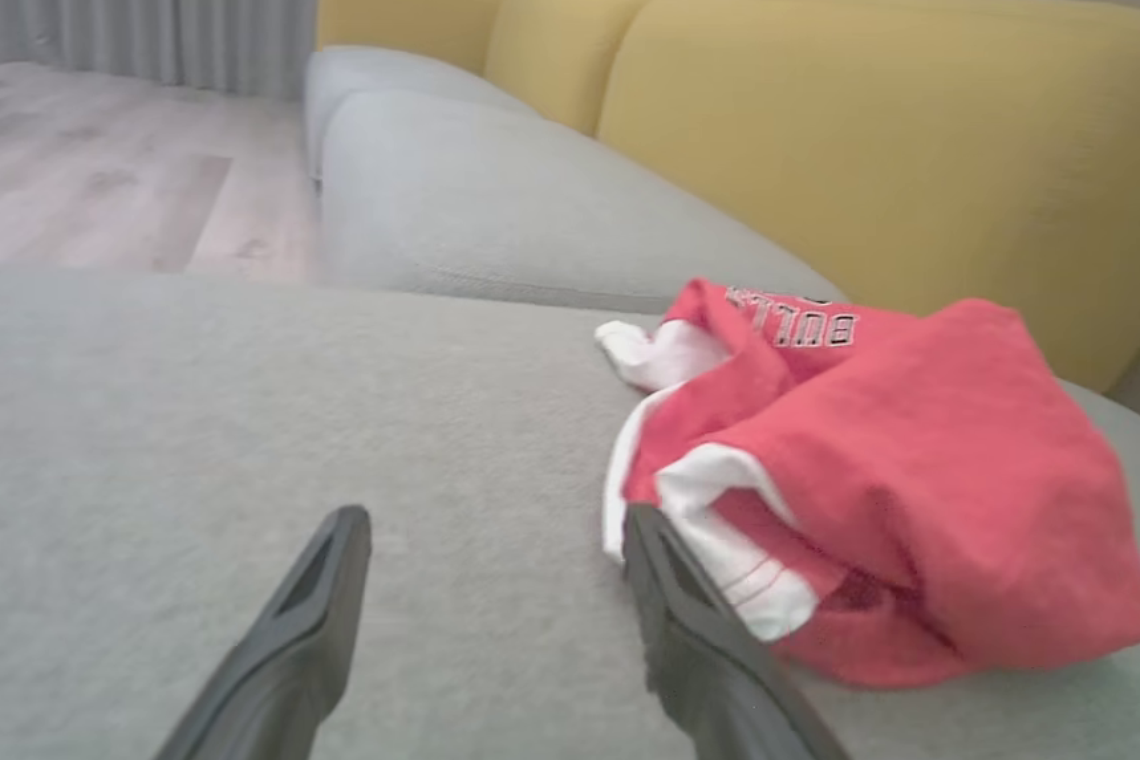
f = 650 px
the garment seen at [860, 446] real width:
164 mm
camera-nearest of the yellow backrest seen at [990, 147] and the garment seen at [860, 446]:
the garment
